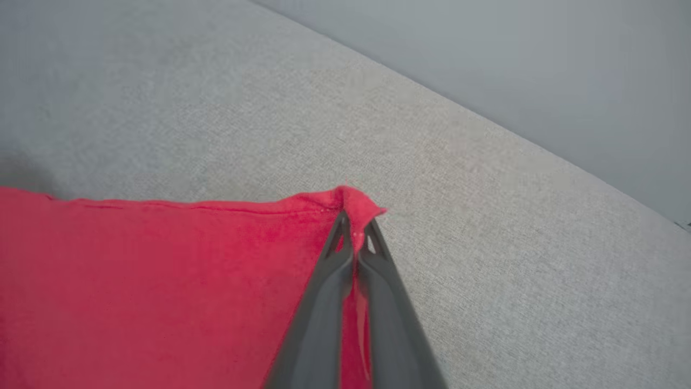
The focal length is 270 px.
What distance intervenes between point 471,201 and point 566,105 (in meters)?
0.32

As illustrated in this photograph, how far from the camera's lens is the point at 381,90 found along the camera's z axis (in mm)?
281

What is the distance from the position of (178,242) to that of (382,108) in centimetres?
21.6

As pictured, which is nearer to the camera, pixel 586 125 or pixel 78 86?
pixel 78 86

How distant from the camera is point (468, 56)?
1.394 feet

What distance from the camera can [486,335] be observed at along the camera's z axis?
19.0 centimetres

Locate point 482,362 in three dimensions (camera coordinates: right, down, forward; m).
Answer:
(0.097, 0.119, 0.183)

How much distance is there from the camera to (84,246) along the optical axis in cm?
19.1

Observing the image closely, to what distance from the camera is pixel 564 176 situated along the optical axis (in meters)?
0.26

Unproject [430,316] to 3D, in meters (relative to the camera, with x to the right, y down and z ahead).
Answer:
(0.063, 0.089, 0.192)

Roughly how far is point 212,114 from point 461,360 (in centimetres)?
28.9

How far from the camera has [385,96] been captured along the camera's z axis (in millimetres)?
277

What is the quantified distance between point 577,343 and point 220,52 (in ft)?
1.37

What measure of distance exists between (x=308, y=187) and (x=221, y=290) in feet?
0.33

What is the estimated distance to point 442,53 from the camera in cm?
44.5

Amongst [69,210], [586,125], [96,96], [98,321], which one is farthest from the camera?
[586,125]

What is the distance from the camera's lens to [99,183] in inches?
8.72

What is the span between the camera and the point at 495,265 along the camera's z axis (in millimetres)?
210

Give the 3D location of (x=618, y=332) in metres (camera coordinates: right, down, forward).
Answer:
(0.216, 0.109, 0.196)

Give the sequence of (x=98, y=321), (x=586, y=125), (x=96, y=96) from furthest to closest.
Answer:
(x=586, y=125)
(x=96, y=96)
(x=98, y=321)

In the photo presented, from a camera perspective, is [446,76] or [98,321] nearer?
[98,321]

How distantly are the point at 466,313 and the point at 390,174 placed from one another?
12.3 centimetres
